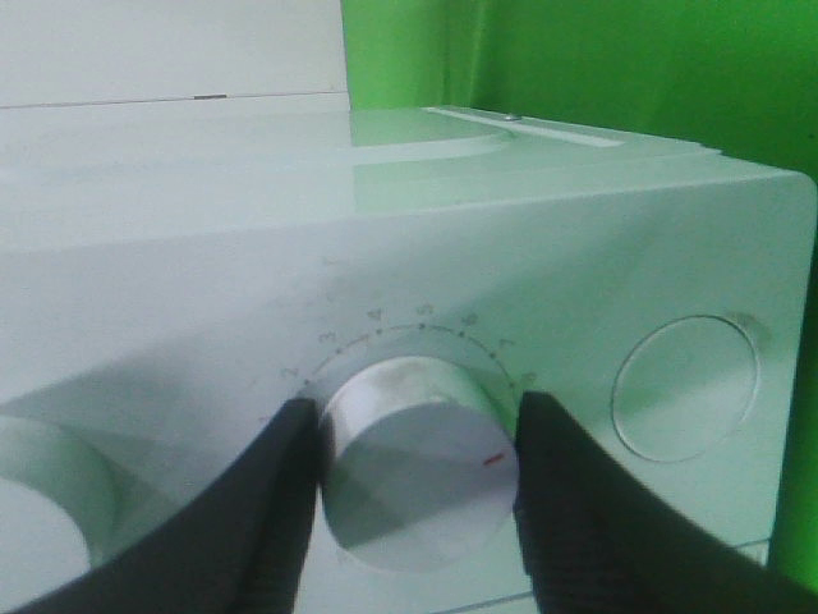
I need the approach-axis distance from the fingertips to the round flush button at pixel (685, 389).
15 millimeters.
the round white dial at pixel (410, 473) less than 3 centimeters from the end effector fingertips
Yep.
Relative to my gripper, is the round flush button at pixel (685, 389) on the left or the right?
Right.
